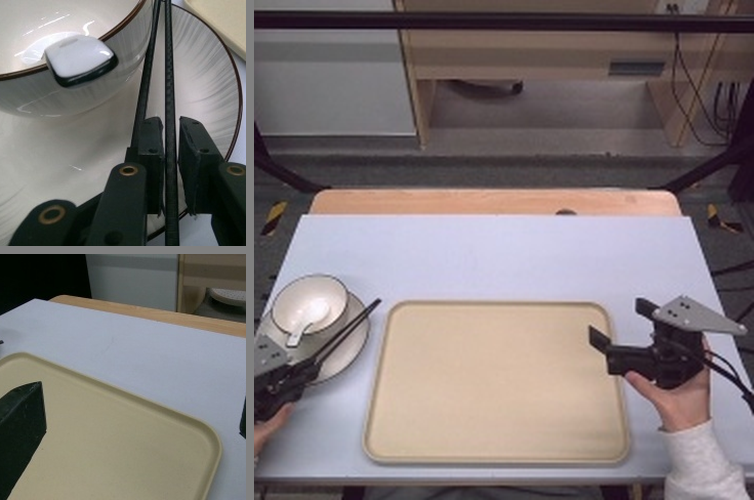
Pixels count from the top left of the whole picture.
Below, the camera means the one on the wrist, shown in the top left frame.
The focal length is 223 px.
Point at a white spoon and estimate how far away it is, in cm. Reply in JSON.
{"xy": [78, 59], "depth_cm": 6.0}
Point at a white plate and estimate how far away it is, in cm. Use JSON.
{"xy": [196, 87], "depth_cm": 14.7}
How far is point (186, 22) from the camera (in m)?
0.155
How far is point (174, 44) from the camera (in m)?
0.164
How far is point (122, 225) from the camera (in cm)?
5.0
